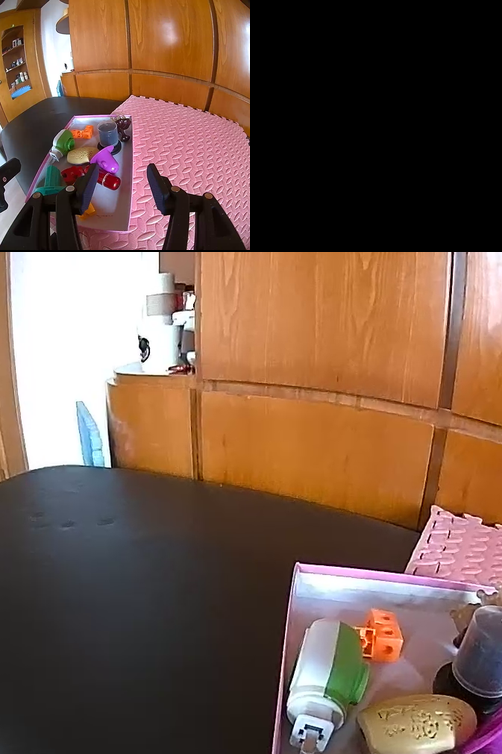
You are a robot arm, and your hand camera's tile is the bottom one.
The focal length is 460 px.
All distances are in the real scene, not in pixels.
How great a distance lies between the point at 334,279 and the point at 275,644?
0.485 metres

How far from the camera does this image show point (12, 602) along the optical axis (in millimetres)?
429

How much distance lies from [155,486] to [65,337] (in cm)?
109.3

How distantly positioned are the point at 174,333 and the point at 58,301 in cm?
93.0

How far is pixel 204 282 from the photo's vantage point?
665 millimetres

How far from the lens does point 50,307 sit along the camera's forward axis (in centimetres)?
149.0

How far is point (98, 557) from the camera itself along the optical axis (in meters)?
0.516

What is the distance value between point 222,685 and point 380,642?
11.8 cm

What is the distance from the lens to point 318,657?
0.758 feet

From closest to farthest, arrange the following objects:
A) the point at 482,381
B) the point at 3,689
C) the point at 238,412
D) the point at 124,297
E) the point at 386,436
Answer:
the point at 3,689 < the point at 482,381 < the point at 386,436 < the point at 238,412 < the point at 124,297

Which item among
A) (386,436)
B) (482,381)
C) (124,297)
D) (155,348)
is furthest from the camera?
(124,297)

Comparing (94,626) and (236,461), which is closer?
(94,626)

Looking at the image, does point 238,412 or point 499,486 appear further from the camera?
point 238,412

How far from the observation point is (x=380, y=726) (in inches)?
8.47

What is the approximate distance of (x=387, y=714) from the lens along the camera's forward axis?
22.1 cm

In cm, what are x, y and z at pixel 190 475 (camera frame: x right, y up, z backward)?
(-10.5, 5.0, -80.3)

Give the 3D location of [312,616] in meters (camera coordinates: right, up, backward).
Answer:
(0.047, -0.086, -0.342)

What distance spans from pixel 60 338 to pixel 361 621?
1.579m

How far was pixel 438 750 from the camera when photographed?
0.674 feet

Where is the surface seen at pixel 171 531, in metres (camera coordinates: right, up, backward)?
(-0.099, -0.035, -0.575)

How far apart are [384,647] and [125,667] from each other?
0.198 m

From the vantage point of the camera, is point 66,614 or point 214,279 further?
point 214,279

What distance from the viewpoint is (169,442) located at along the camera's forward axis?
0.806 m
